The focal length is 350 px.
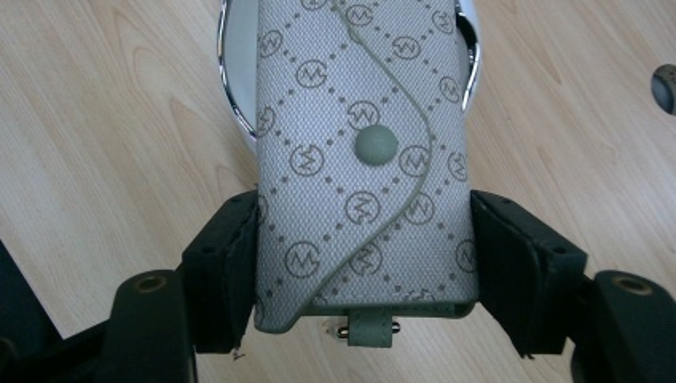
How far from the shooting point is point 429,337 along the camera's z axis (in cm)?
24.7

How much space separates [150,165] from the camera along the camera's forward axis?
0.227 meters

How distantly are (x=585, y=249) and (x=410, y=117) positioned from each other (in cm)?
27.5

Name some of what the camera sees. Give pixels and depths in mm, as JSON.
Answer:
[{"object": "patterned pouch", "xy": [362, 160], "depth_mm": 85}]

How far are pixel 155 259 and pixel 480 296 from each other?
0.203 m

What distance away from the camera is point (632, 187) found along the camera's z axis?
295 millimetres

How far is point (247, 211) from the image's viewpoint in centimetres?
8.3

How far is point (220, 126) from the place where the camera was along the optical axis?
9.38 inches

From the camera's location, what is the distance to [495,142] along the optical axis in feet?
0.906

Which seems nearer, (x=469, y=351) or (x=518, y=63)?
(x=469, y=351)

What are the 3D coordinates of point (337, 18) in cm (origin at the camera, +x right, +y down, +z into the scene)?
(0.0, -4.6, 9.2)

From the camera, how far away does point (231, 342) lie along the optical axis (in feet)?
0.230

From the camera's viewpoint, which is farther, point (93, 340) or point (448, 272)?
point (448, 272)

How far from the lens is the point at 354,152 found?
8.5 cm

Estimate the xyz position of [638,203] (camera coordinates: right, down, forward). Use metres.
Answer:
(0.258, 0.011, 0.295)

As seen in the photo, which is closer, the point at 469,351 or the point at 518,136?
the point at 469,351

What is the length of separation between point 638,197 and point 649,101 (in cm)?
9.0

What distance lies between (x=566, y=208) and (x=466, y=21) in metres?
0.207
